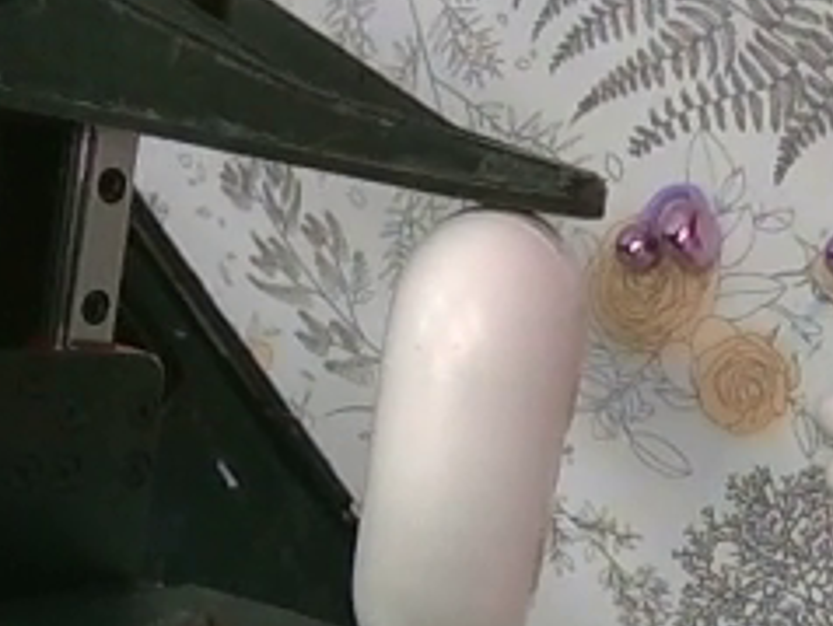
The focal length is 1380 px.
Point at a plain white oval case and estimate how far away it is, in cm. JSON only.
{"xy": [491, 299], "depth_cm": 17.1}
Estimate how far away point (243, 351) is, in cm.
45.3
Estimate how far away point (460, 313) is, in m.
0.171
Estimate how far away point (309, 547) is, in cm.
43.6
